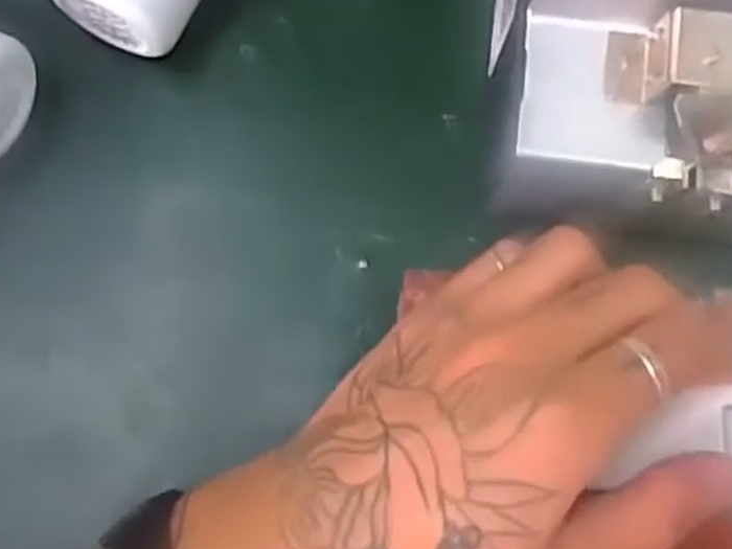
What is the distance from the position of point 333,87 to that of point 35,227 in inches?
5.68

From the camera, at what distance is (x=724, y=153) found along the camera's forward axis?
0.897ft

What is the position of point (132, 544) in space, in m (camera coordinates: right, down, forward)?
(-0.071, 0.080, 0.255)

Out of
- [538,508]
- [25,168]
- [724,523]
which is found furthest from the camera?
[25,168]

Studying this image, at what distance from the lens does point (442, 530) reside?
23.4cm

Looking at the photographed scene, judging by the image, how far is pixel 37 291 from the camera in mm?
338

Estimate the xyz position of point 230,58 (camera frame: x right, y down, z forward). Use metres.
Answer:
(-0.062, -0.098, 0.362)

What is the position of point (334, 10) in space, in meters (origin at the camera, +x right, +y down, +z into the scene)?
(-0.015, -0.122, 0.369)

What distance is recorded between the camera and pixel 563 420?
228 millimetres

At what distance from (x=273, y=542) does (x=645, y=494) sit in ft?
0.361

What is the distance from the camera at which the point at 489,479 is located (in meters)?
0.230

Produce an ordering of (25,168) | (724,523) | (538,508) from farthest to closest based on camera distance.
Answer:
(25,168)
(724,523)
(538,508)

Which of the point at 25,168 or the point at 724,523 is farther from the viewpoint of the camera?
the point at 25,168

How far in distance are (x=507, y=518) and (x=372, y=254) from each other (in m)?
0.146

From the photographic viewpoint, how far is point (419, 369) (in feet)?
0.829

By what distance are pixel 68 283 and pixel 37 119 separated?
73 millimetres

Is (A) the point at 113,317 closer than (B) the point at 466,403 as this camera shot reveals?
No

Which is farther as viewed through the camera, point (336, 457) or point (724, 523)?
point (724, 523)

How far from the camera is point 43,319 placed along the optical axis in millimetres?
337

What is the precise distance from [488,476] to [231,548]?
7.9 centimetres

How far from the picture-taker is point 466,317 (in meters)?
0.263

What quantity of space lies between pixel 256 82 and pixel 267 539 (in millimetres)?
201

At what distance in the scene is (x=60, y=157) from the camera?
34.3cm
